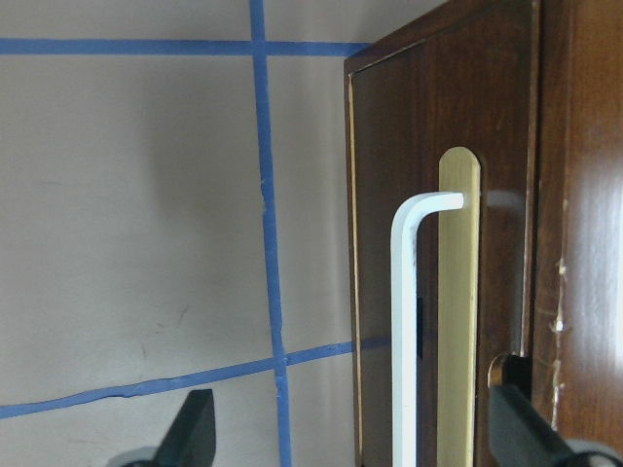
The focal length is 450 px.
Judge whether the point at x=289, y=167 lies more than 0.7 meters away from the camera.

No.

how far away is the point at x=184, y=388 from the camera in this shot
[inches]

Roughly 13 inches from the viewpoint.

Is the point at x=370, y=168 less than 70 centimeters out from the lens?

Yes.

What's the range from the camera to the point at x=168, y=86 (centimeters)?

It's 30 centimeters away.

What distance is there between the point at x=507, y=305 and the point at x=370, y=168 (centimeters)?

About 15 centimeters, straight-line.

